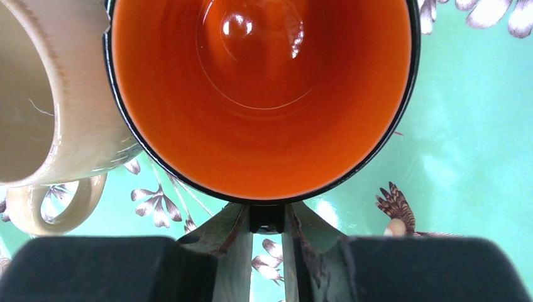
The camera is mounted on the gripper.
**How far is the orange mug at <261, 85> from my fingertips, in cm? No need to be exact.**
5 cm

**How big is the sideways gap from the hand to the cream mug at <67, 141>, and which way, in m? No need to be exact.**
left 0.08 m

